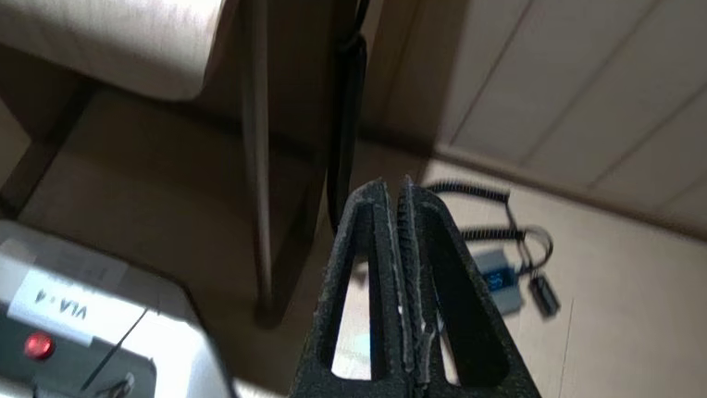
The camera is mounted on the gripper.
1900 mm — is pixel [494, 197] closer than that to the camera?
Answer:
Yep
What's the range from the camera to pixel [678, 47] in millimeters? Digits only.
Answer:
596
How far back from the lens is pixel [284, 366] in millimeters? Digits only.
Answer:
938
